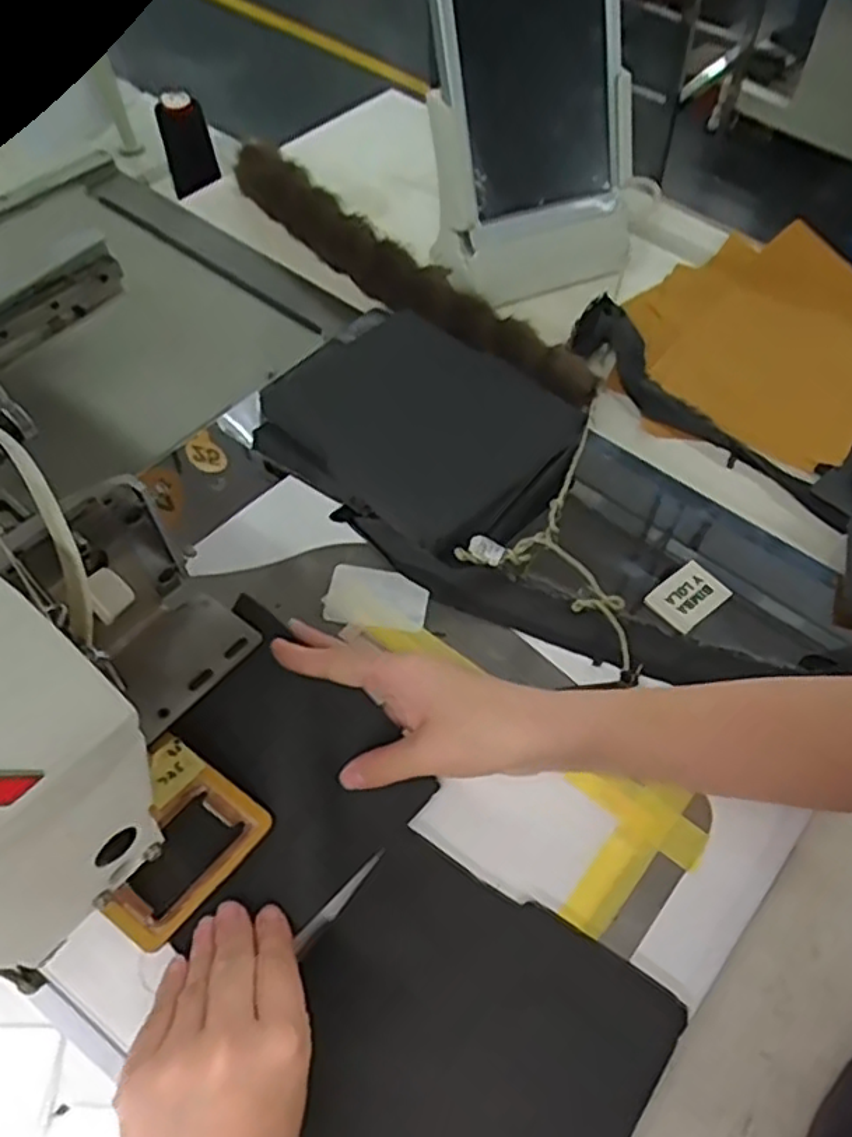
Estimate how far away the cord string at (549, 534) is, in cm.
52.4
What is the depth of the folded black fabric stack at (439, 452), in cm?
52.5
